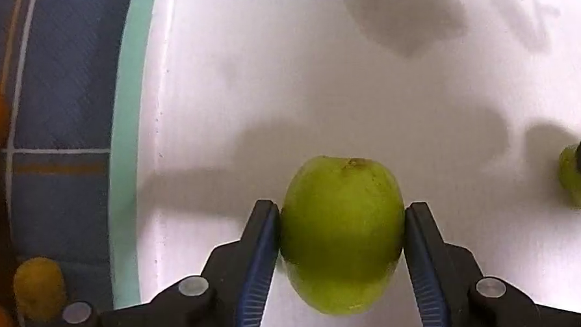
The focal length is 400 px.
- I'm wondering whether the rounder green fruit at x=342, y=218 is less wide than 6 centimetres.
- yes
